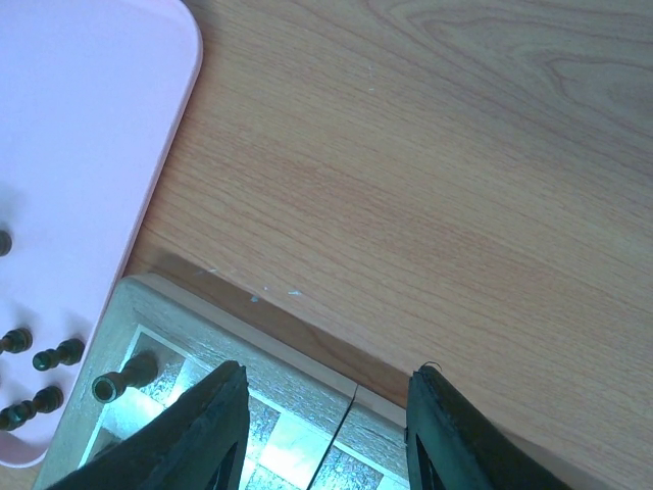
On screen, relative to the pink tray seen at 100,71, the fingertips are lower.
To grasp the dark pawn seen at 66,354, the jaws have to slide left.
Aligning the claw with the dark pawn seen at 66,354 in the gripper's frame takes 161 mm to the left and 93 mm down.
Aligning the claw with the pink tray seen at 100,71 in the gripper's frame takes 145 mm to the left and 62 mm up.
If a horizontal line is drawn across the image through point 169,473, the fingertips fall above it.
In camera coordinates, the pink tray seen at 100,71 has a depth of 244 mm.
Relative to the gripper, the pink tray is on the left.
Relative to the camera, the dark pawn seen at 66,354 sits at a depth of 240 mm.
